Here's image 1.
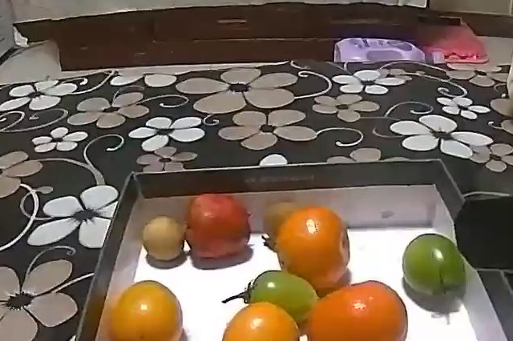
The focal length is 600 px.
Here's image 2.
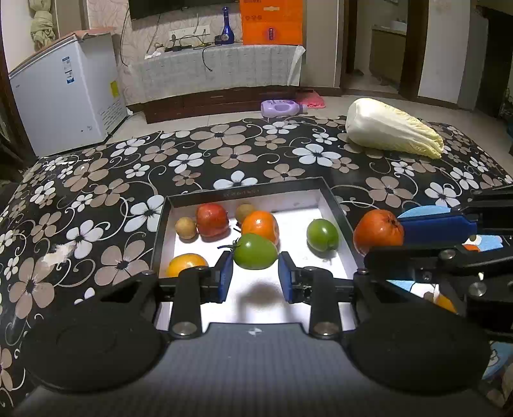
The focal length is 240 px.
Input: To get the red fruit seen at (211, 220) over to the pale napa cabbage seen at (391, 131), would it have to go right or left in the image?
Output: right
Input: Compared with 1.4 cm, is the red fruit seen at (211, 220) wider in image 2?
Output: yes
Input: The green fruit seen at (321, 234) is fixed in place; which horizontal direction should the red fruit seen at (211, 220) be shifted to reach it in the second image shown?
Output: right
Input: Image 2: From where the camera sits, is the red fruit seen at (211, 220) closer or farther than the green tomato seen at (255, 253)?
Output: farther
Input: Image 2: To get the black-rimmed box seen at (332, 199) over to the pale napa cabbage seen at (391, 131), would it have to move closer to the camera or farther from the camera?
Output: farther
